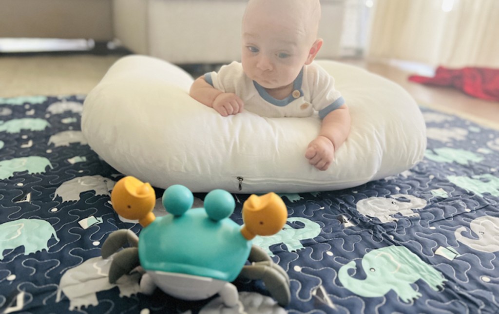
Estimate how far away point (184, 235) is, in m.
0.572
